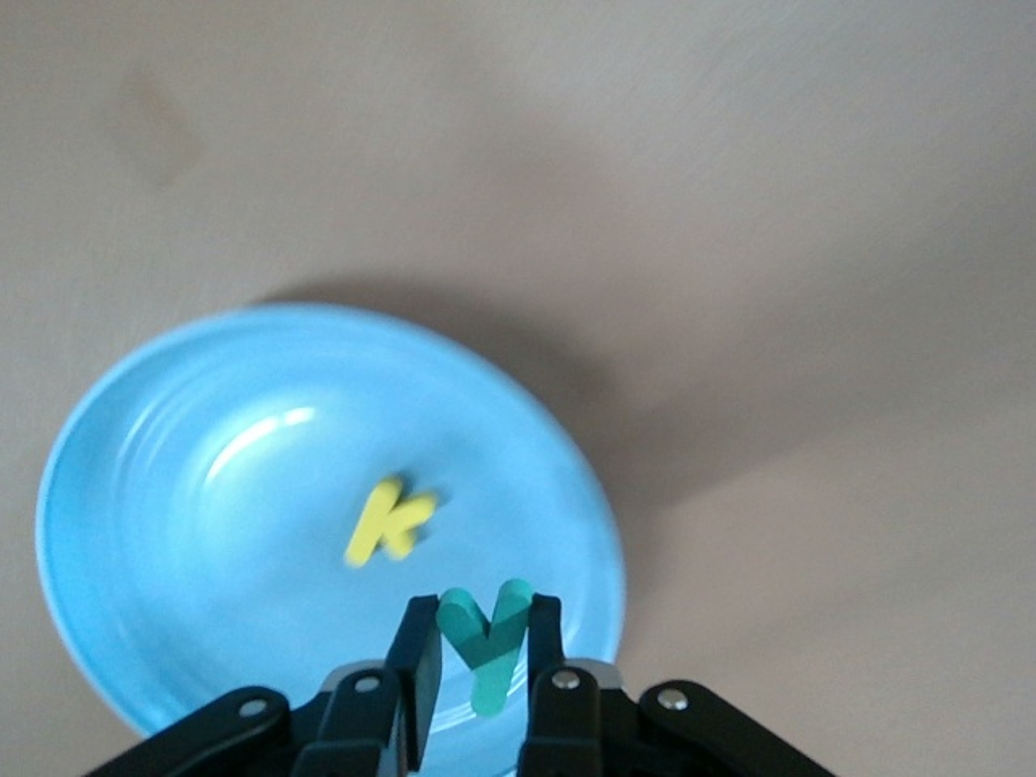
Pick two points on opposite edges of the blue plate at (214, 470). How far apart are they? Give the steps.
Actual span ≈ 18.3 cm
Edges: (38, 547), (581, 459)
Span in the image = √((581 - 38)² + (547 - 459)²) = 550 px
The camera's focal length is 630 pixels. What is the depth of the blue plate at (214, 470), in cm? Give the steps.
Depth = focal length × actual span / span in the image = 630 × 18.3 / 550 = 21.0 cm
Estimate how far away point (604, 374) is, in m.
0.206
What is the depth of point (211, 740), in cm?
10.0
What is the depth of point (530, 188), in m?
0.190
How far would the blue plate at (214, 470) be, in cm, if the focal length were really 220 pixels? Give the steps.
Depth = focal length × actual span / span in the image = 220 × 18.3 / 550 = 7.3 cm
